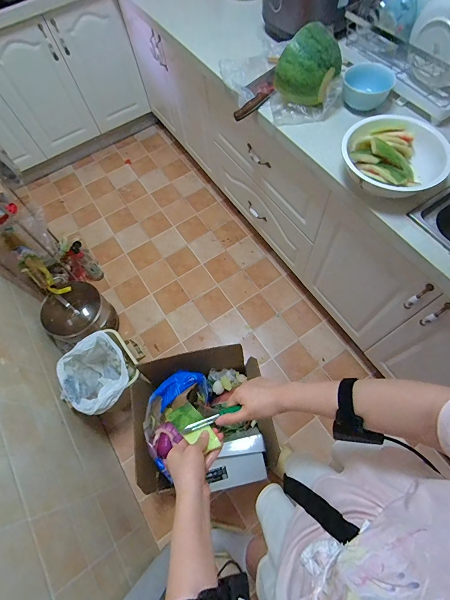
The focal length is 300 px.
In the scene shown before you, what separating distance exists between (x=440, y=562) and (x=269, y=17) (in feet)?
4.485

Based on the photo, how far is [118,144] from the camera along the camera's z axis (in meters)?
1.894

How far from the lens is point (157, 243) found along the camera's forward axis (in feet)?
5.193

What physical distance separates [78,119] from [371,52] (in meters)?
1.492

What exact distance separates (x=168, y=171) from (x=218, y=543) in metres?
1.786

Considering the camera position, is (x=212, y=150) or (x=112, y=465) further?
(x=212, y=150)

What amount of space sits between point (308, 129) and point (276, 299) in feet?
2.451

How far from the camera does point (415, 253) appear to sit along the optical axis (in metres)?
0.673

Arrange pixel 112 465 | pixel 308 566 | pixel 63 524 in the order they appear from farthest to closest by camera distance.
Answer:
pixel 112 465 > pixel 63 524 > pixel 308 566

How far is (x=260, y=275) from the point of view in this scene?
1.478 m

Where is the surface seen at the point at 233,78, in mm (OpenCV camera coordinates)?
(27, -680, 926)

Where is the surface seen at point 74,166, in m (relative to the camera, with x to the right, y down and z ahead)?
(-0.892, -0.792, 1.825)

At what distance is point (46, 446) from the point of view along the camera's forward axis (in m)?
0.860

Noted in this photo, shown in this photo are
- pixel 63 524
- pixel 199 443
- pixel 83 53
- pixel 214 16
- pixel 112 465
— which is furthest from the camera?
pixel 83 53

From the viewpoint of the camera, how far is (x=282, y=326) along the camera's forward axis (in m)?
1.378

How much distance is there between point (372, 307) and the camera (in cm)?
100.1

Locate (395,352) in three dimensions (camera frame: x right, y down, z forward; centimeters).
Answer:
(58.6, 17.9, 102.6)

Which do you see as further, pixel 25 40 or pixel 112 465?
pixel 25 40

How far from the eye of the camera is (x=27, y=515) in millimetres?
665

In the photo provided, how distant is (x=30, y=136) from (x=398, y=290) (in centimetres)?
185.6

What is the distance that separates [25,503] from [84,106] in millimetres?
1803

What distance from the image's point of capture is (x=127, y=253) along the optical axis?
1.580m

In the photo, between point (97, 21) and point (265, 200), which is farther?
point (97, 21)
